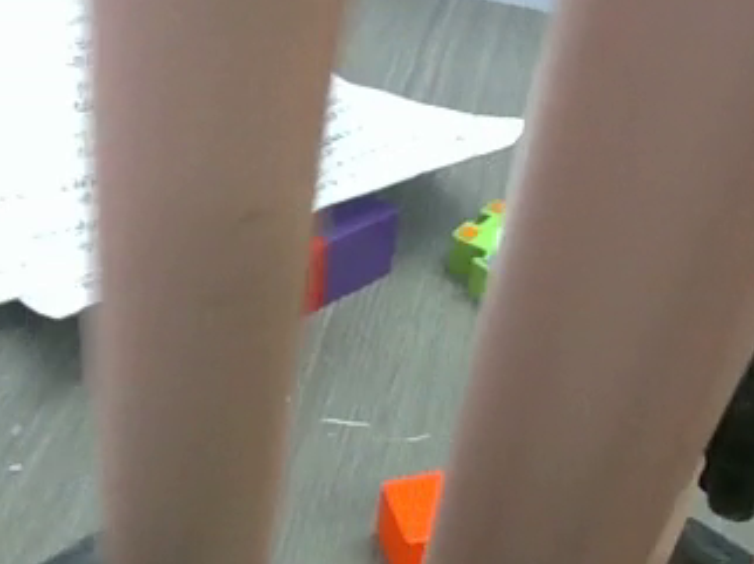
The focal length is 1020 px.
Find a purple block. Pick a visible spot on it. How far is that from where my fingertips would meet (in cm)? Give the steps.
Where the fingertips would meet: pixel (414, 532), depth ≈ 14.9 cm
Purple block: pixel (359, 228), depth ≈ 39.3 cm
Forward = object depth - fingertip depth = 39.3 - 14.9 = 24.4 cm
Right of the fingertips ≈ -2.5 cm
Down from the fingertips ≈ -8.9 cm
Distance = √(forward² + right² + down²) = √(24.4² + (-2.5)² + (-8.9)²) = 26.1 cm
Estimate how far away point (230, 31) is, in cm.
5.1
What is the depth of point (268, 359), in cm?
6.5
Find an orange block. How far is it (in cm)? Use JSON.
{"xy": [406, 504], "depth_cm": 30.7}
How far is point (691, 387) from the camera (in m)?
0.065
